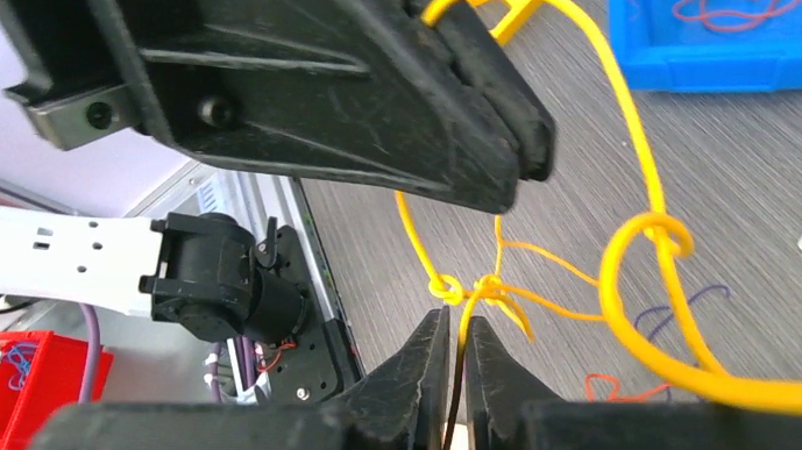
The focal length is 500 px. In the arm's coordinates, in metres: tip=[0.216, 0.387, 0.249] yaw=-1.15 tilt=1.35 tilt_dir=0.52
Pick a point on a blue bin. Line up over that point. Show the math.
Blue bin: at (796, 54)
Spot straight below the gripper: (602, 425)
Error right in the image ≈ 0.159 m
Error up in the image ≈ 0.209 m
Image right, in the arm's axes = (cos(yaw), sin(yaw)) = (cos(-1.15), sin(-1.15)) = (0.408, -0.913)
Image up, in the arm's axes = (-sin(yaw), cos(yaw)) = (0.913, 0.408)
Move = error right · image right + error up · image up = 0.159 · (0.408, -0.913) + 0.209 · (0.913, 0.408) = (0.256, -0.060) m
New position = tip + move = (0.216, 0.387) + (0.256, -0.060) = (0.472, 0.327) m
Length of the move = √(0.256² + (-0.060)²) = 0.263 m
Already lined up (within 0.02 m)? 0.263 ≥ 0.02, so no
